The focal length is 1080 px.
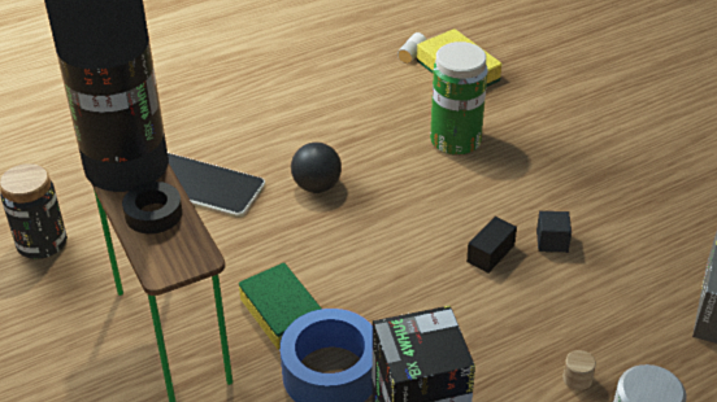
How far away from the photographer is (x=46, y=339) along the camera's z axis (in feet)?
4.103

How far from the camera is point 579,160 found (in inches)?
58.04

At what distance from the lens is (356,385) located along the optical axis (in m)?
1.151

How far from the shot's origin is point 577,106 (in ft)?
5.124

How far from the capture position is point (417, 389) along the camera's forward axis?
0.948 m

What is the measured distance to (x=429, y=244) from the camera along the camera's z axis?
135.6 cm

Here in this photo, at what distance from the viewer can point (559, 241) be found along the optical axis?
1.330 metres

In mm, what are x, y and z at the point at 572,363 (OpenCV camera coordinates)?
(233, 178, 1174)

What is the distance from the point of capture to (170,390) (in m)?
1.159

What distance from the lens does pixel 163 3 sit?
1767 millimetres
